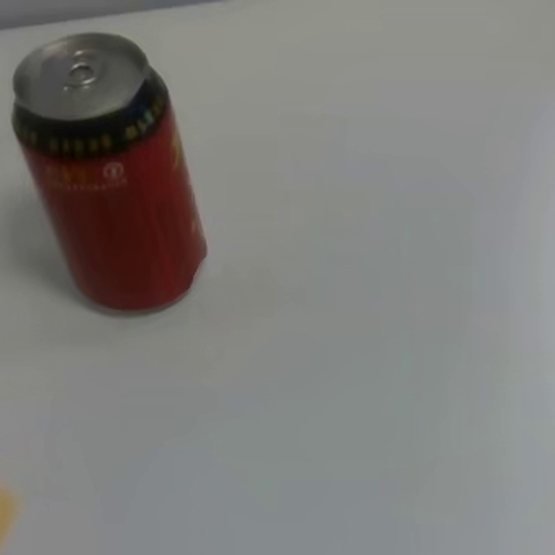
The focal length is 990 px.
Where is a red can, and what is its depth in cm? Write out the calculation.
Location: (94, 123)
Edges: (63, 40), (167, 303)
Size in pixels = √((167 - 63)² + (303 - 40)²) = 283 px
True size ≈ 12.4 cm
Distance from the camera = focal length × true size / size in pixels = 990 × 12.4 / 283 = 43.4 cm
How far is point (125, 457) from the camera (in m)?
0.434
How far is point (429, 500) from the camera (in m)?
0.423
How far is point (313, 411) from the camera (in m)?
0.450
